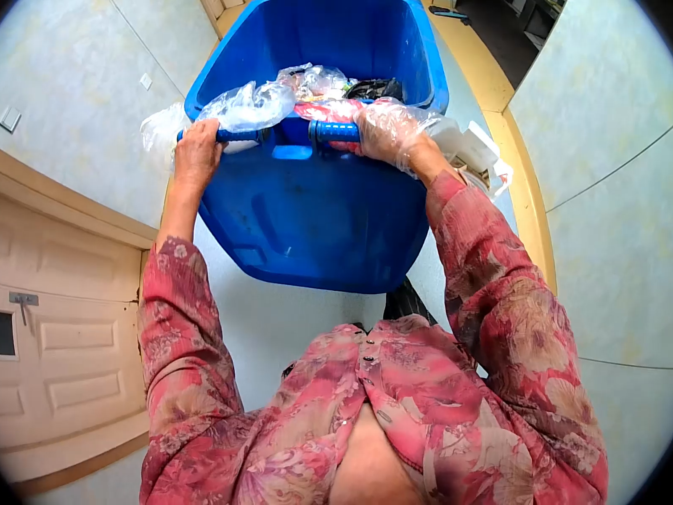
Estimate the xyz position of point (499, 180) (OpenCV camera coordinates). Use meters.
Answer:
(0.362, -0.156, 0.475)

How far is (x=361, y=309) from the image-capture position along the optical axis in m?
1.286

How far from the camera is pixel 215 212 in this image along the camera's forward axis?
61.1cm

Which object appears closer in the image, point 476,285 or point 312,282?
point 476,285

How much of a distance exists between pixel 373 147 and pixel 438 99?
0.198m

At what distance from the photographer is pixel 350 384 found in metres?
0.235

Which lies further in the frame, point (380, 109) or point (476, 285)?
point (380, 109)

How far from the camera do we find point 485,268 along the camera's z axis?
0.781ft

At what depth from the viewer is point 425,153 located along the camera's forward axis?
0.277 metres

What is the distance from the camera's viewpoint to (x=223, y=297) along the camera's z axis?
1327mm

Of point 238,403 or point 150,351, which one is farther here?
point 238,403

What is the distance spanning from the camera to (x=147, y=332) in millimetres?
213

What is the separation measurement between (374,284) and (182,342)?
0.718 m

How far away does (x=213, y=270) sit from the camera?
50.19 inches

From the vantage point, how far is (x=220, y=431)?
0.562 ft

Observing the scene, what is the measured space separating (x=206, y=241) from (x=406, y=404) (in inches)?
50.47

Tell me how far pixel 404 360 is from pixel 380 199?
0.323 meters

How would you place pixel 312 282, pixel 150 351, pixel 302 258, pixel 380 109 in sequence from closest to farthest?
pixel 150 351 < pixel 380 109 < pixel 302 258 < pixel 312 282

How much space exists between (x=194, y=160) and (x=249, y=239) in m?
0.446

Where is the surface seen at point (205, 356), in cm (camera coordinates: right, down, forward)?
(-14.0, 11.2, 23.6)

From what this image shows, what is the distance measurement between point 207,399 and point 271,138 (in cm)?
38.3

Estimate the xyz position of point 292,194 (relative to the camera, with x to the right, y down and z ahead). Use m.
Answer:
(-0.095, -0.126, 0.545)

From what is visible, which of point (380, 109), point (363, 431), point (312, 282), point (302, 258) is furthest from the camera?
point (312, 282)
